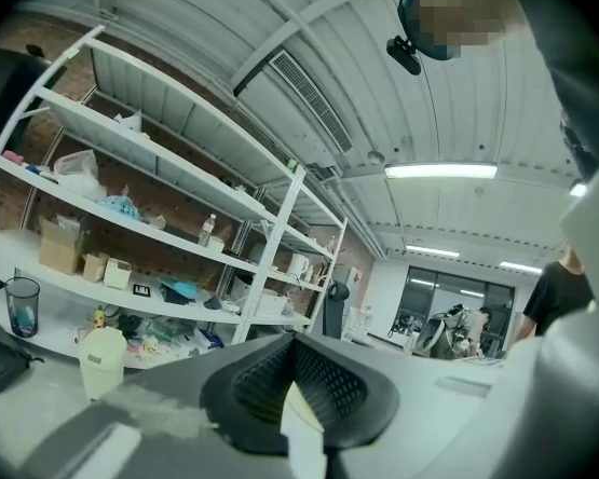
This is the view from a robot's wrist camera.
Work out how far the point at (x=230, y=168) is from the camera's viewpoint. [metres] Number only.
1.463
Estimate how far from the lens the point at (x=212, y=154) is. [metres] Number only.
1.308
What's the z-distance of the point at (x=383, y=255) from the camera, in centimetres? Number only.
434.4
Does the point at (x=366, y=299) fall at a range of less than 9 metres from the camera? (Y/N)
Y
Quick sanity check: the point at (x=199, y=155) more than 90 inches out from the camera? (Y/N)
N
